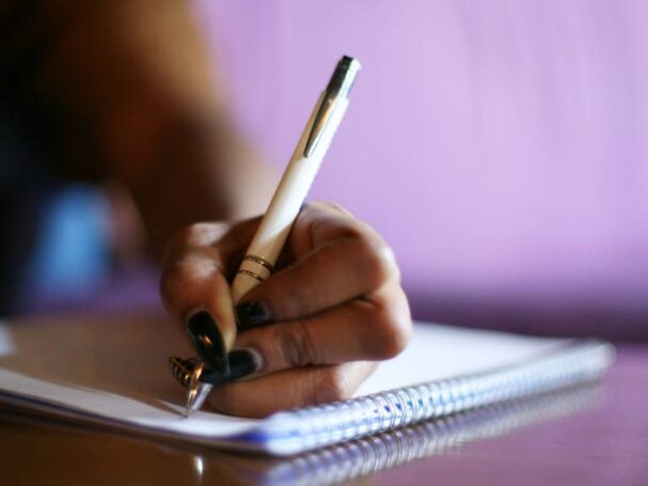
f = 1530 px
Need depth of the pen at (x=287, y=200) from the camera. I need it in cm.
Approximately 53.0 cm.

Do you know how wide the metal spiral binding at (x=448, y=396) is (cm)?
It's about 1.1 cm across.

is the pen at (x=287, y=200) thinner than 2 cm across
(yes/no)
Yes.

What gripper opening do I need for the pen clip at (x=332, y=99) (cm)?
0.7 cm or so.

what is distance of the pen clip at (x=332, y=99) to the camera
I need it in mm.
539 mm, roughly.

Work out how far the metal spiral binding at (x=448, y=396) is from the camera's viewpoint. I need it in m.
Approximately 0.519 m.

